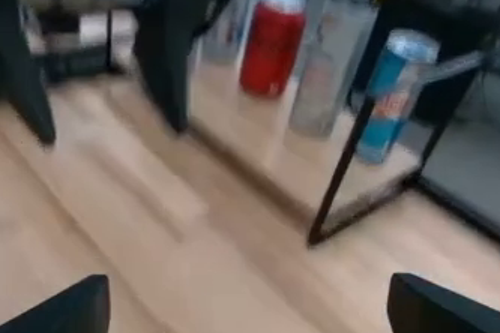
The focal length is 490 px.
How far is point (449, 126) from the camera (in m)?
2.618
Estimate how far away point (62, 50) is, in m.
0.720
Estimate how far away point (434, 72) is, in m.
0.460
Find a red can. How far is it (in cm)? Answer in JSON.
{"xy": [278, 23], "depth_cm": 56.9}
